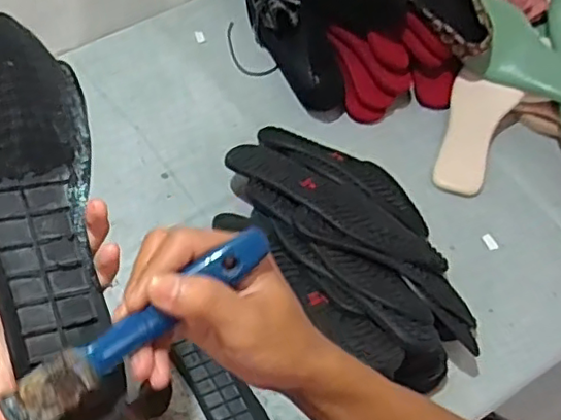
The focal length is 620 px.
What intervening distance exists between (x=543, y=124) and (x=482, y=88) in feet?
0.310

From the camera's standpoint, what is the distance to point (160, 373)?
1.010 feet

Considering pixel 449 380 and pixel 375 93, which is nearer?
pixel 449 380

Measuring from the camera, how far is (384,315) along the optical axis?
0.615 metres

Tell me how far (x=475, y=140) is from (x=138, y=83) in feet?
1.489

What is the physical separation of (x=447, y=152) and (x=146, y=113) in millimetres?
398

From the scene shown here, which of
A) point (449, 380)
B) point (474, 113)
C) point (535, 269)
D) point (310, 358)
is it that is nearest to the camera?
point (310, 358)

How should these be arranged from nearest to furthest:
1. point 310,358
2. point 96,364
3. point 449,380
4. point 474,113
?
point 96,364 < point 310,358 < point 449,380 < point 474,113

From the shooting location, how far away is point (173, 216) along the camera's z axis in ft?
2.502

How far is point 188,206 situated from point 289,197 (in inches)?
5.58

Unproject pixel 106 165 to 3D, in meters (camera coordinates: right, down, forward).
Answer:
(-0.226, -0.058, 0.785)

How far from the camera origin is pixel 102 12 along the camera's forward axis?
2.855 ft

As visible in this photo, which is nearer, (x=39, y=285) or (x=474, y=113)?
(x=39, y=285)

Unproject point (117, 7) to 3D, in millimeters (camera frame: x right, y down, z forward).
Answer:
(-234, -281, 886)

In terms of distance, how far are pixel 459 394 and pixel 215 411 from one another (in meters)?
0.273

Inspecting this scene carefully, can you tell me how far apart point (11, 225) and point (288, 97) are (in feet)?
2.018

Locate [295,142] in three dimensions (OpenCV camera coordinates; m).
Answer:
(0.013, -0.082, 0.821)

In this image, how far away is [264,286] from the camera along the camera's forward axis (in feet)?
1.080

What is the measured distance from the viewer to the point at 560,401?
49.65 inches

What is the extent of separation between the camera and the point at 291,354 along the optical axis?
0.326m

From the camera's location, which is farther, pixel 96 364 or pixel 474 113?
pixel 474 113

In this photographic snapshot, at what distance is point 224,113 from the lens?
86.1 cm

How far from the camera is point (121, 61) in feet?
2.901
